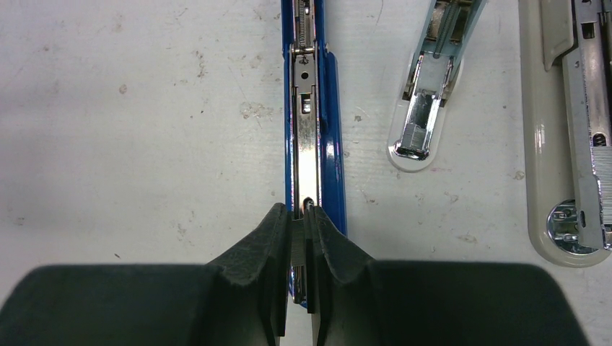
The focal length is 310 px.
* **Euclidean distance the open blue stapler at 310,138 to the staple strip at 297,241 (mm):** 55
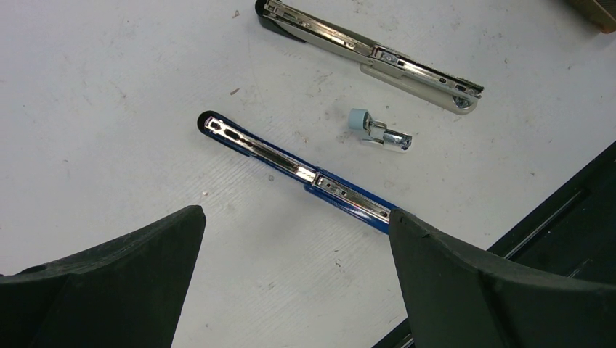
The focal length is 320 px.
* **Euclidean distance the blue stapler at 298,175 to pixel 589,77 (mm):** 414
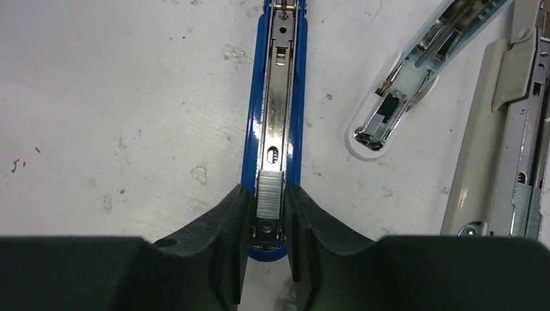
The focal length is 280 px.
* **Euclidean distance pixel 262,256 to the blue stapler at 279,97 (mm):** 84
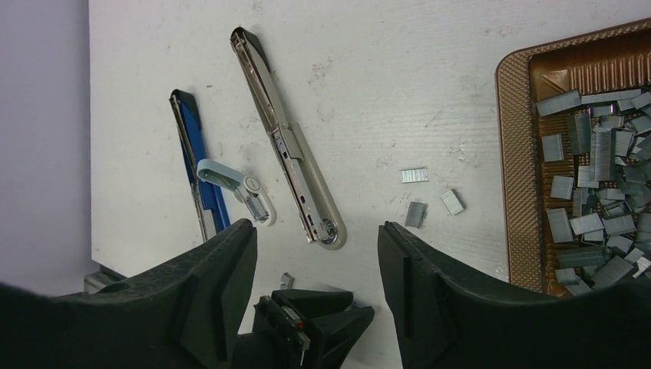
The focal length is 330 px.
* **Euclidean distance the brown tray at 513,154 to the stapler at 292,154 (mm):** 215
